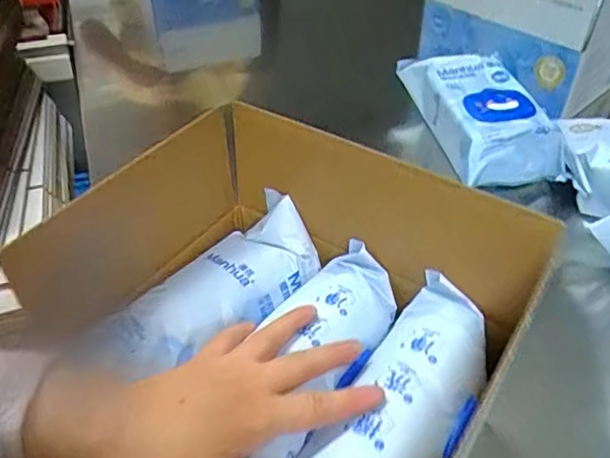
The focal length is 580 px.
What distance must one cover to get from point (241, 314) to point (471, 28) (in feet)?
1.812

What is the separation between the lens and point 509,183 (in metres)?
0.661

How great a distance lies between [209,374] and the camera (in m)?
0.328

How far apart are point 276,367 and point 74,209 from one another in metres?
0.212

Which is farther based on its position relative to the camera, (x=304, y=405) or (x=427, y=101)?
(x=427, y=101)

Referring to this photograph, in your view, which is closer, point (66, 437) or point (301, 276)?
point (66, 437)

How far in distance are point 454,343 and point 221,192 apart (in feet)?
0.715

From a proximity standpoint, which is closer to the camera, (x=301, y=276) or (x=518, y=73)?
(x=301, y=276)

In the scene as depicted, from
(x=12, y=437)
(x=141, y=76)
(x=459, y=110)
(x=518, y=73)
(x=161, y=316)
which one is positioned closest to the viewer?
(x=12, y=437)

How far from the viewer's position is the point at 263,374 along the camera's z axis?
33.5 centimetres

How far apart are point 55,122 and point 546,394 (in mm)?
760

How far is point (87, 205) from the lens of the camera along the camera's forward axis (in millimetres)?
434

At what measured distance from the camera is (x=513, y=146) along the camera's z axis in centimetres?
63.3

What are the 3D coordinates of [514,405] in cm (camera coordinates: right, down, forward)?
(21.5, 18.1, 59.1)

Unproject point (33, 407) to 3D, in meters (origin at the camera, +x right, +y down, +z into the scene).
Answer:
(-0.125, 0.082, 0.266)

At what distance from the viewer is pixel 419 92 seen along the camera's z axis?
740 mm

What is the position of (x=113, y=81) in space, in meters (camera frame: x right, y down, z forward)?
(-0.529, -0.408, 1.592)

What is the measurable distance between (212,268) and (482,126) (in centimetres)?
38.9

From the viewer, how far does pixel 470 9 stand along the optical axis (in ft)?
2.471

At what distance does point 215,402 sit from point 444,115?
0.504 metres

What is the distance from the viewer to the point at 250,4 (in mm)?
1277

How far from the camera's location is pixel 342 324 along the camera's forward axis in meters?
0.389

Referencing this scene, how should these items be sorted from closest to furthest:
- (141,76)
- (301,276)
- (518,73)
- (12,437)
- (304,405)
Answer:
1. (12,437)
2. (304,405)
3. (301,276)
4. (518,73)
5. (141,76)
